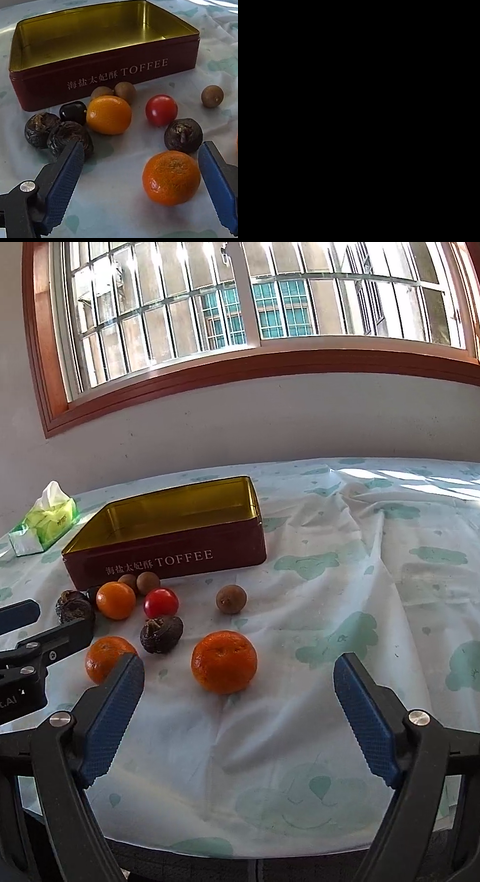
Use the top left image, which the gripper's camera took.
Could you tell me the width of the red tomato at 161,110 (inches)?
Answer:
approximately 1.2 in
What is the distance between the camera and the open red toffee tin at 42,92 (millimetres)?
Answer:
approximately 208 mm
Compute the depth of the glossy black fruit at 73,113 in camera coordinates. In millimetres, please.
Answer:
approximately 190 mm
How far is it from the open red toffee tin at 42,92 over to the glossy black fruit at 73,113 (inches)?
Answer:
approximately 1.9 in
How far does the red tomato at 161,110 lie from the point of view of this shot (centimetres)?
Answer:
approximately 19.2 cm
